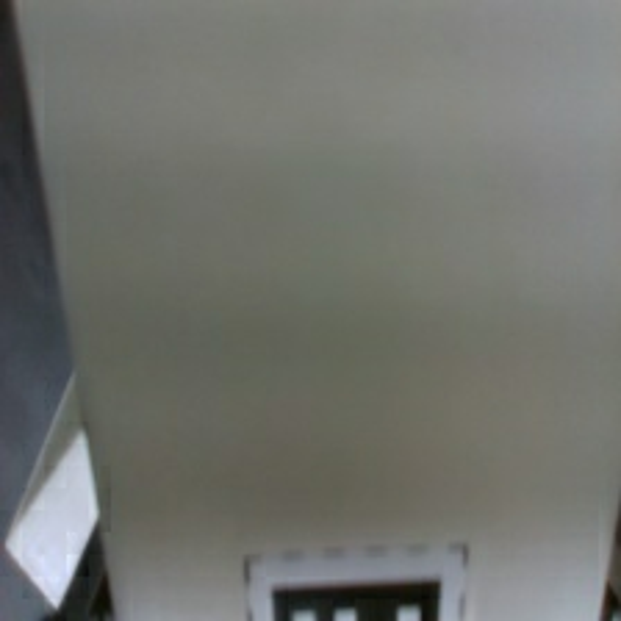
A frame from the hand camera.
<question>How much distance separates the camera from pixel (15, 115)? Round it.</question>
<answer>Measured from the camera, pixel (15, 115) is 20 centimetres away.</answer>
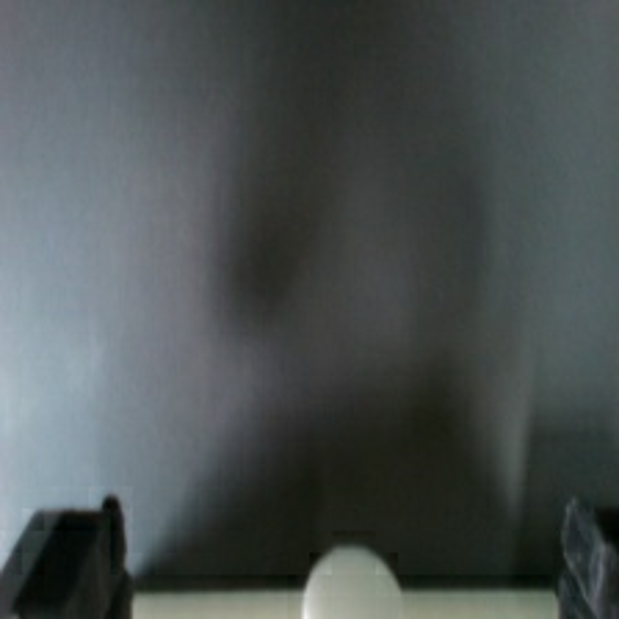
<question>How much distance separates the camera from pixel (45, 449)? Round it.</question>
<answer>Measured from the camera, pixel (45, 449) is 11 centimetres away.</answer>
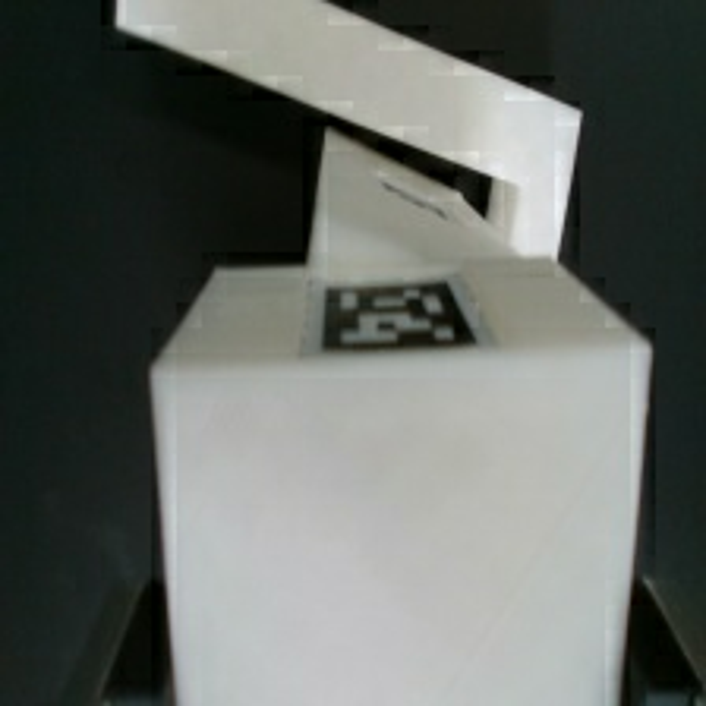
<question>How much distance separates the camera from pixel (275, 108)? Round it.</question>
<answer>Measured from the camera, pixel (275, 108) is 21 centimetres away.</answer>
